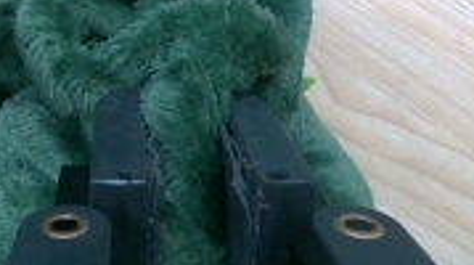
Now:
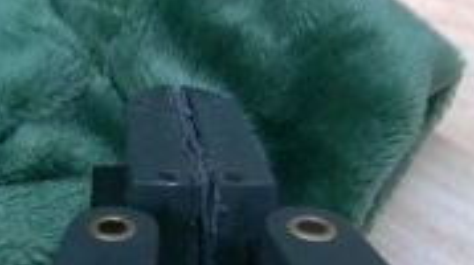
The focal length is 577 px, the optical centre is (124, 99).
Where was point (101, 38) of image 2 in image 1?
moved
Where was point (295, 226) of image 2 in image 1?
on the gripper
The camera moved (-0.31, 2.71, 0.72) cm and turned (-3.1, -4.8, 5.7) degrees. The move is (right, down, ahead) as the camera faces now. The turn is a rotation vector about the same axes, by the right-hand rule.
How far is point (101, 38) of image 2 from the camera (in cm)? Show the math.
Match in image 1: it moved, so can't triangulate
Depth by eye ≈ 10.8 cm
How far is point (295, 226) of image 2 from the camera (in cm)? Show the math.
Match in image 1: it moves with the camera, so can't triangulate
Depth by eye ≈ 7.3 cm
